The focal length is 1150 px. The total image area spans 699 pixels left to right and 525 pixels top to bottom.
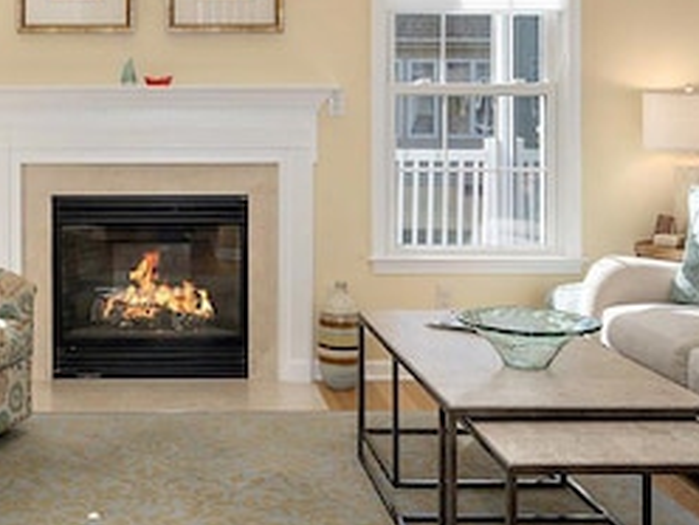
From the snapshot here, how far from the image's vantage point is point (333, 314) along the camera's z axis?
5.23 metres

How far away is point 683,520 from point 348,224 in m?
2.22

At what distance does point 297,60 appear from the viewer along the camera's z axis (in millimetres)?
5261

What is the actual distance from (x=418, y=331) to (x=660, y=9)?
8.39ft

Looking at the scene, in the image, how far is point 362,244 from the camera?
5.43 metres

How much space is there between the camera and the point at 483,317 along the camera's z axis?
3387 mm

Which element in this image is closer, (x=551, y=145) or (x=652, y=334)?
(x=652, y=334)

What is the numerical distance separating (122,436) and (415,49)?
7.63 ft

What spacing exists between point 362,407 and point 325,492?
1.46 feet

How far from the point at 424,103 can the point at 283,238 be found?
93 cm

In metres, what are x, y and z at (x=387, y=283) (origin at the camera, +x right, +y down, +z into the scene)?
(0.17, 0.09, 5.46)

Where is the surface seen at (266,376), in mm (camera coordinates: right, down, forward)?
(-390, 525, 5353)

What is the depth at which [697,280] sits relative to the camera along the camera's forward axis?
470 centimetres

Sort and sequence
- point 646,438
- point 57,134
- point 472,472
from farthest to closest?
point 57,134
point 472,472
point 646,438

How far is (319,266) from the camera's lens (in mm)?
5408

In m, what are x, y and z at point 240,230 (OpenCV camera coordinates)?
(-0.51, -0.15, 5.34)

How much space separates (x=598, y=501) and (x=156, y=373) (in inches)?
88.4

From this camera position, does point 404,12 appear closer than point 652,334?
No

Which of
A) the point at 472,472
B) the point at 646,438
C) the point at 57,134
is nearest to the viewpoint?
the point at 646,438

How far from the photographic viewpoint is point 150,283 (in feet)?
17.6

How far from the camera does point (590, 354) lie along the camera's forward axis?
3.44 m

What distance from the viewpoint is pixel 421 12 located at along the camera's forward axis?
5391mm

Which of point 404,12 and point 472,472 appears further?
point 404,12
